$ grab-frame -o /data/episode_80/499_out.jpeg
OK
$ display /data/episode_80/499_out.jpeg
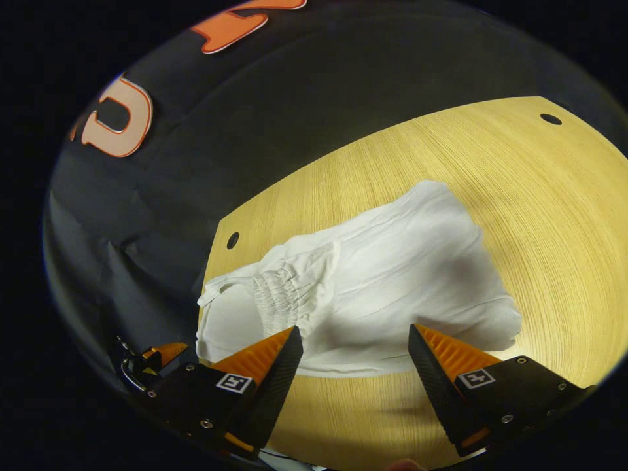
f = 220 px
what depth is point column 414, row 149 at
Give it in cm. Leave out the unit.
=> 33.1
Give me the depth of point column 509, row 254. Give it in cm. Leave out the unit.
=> 15.7
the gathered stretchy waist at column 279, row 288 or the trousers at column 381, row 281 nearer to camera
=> trousers
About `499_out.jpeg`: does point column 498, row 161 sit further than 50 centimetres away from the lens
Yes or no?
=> no
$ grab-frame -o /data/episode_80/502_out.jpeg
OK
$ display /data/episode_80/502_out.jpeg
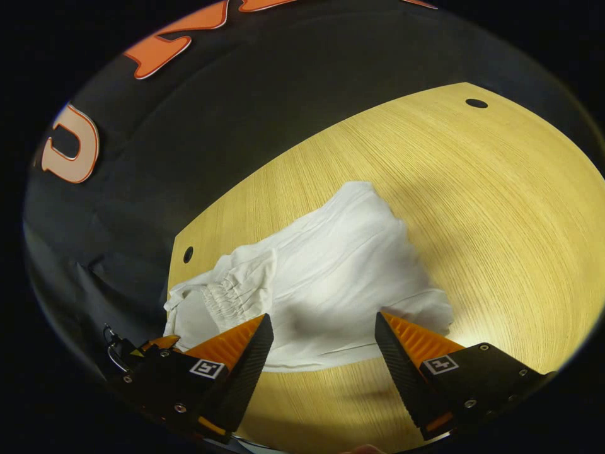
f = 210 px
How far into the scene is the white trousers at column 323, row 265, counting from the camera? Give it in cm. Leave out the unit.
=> 21.4
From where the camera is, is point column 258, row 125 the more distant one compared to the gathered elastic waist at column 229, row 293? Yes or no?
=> yes
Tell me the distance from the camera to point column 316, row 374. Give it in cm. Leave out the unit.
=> 19.8
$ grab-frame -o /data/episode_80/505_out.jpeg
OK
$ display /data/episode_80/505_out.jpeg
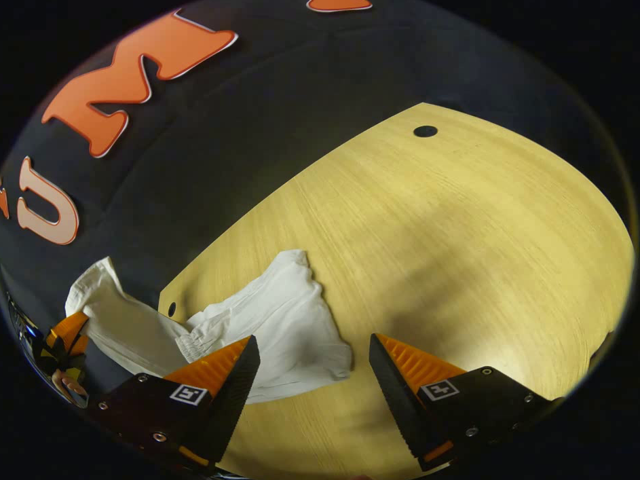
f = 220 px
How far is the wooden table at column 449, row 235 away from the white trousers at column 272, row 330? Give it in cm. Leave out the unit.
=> 26.6
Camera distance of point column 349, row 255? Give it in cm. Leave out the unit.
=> 31.9
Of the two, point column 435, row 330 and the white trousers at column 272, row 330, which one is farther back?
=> white trousers at column 272, row 330
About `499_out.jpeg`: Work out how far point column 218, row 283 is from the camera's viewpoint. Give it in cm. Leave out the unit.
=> 45.3
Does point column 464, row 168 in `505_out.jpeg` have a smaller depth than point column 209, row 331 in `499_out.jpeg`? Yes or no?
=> yes
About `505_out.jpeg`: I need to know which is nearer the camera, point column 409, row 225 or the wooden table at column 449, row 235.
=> wooden table at column 449, row 235
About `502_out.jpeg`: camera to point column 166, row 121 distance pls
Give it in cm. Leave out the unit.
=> 30.5
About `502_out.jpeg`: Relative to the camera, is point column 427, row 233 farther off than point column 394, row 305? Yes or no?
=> yes
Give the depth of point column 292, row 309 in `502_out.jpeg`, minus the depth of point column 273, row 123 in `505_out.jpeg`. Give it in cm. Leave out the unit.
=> -19.6
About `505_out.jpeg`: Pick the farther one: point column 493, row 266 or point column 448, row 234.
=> point column 448, row 234
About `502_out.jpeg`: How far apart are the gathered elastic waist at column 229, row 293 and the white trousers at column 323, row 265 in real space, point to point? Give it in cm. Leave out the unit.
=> 12.7
